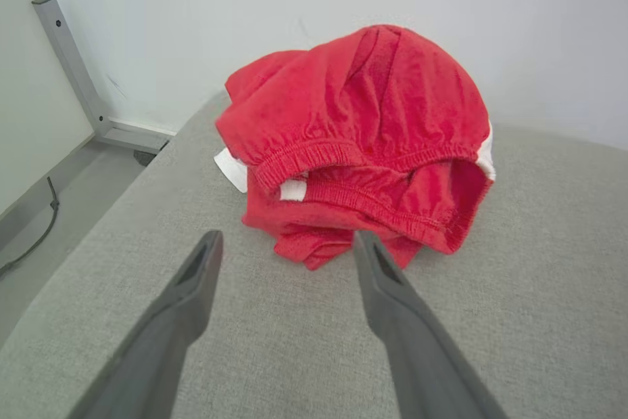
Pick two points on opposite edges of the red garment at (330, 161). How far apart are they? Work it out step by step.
Actual size ≈ 21.4 cm
Opposite edges: (237, 188), (488, 118)
Apparent size = √((488 - 237)² + (188 - 118)²) = 261 px
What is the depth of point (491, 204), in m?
0.289
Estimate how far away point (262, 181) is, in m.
0.192
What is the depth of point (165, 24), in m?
0.615
